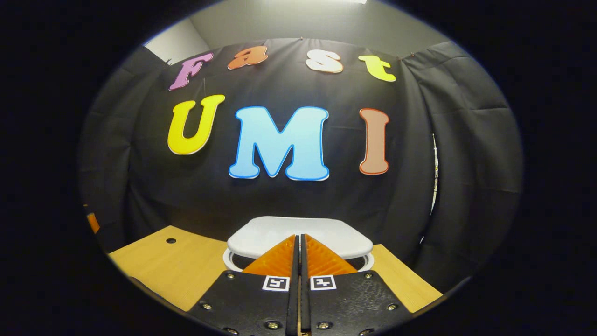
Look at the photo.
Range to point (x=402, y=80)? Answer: approximately 50.9 cm
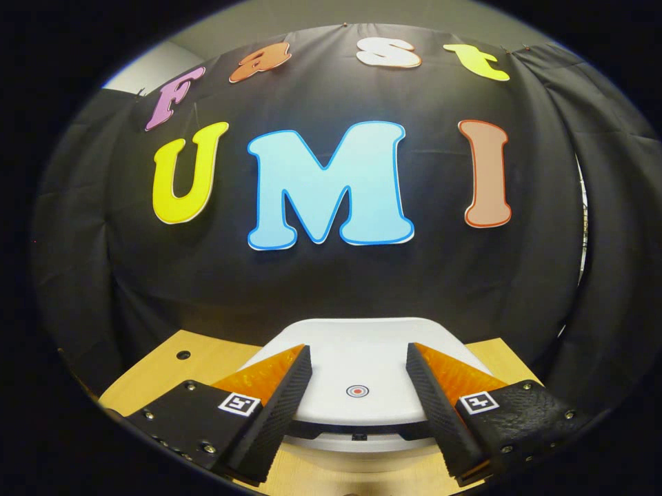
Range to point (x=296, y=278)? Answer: approximately 48.5 cm
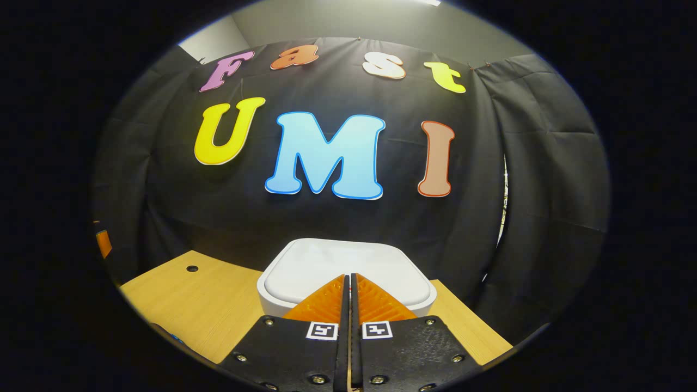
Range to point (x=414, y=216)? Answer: approximately 55.0 cm
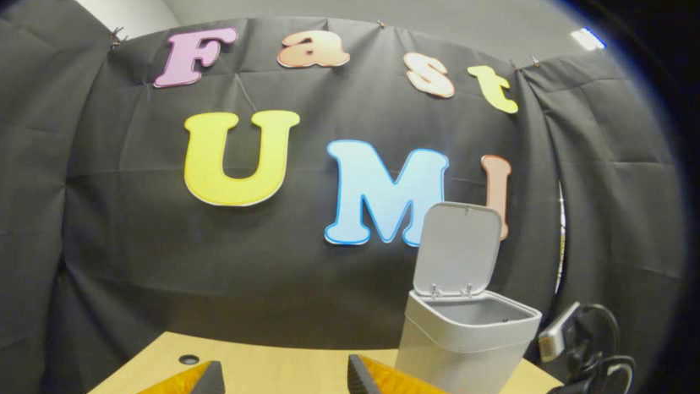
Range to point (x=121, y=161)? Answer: approximately 65.8 cm
